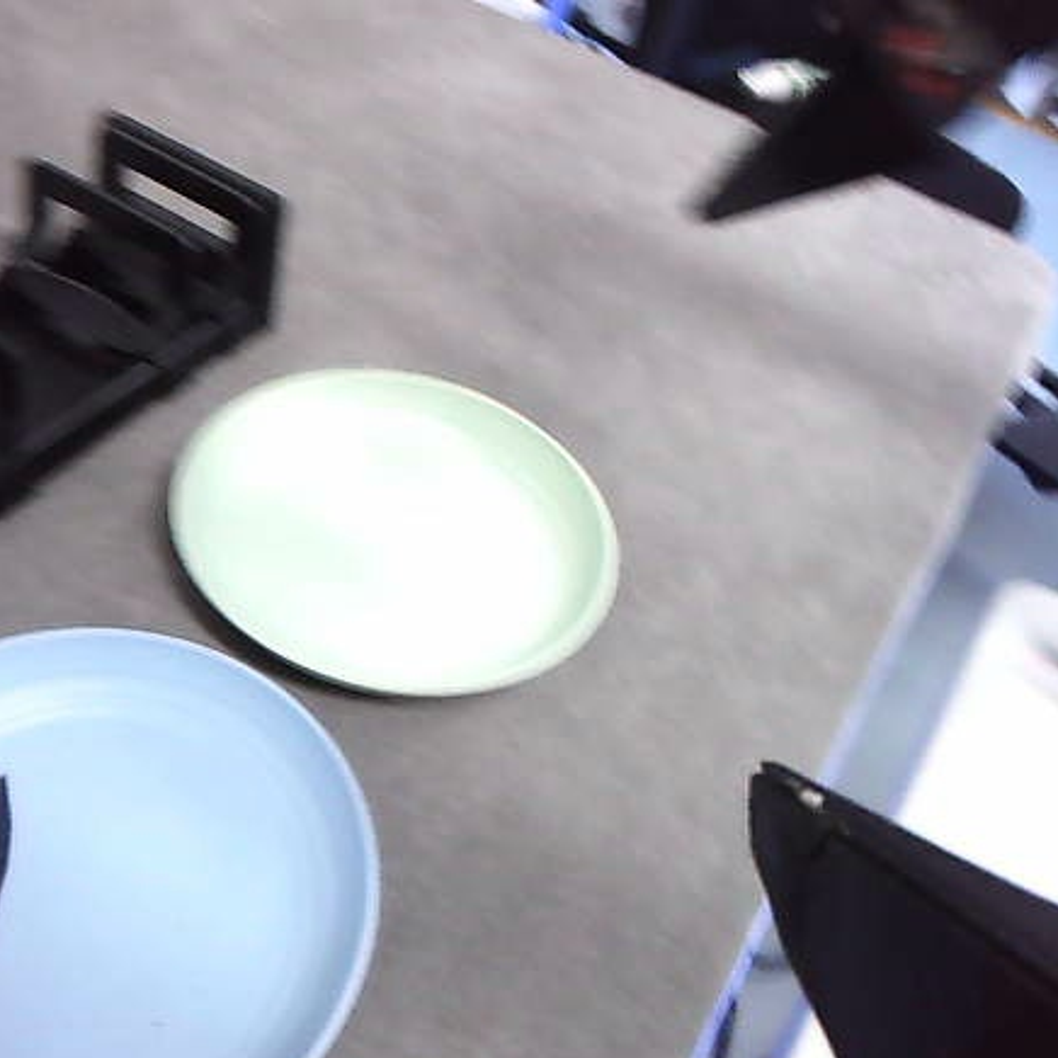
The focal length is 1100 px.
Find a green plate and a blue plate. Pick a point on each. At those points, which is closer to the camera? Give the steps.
Green plate: at (394, 530), depth ≈ 51.9 cm
Blue plate: at (71, 877), depth ≈ 38.4 cm
Comparison: 38.4 < 51.9
Closer to the camera: blue plate
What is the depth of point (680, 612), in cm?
51.4
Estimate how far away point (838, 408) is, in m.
0.639
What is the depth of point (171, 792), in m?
0.408
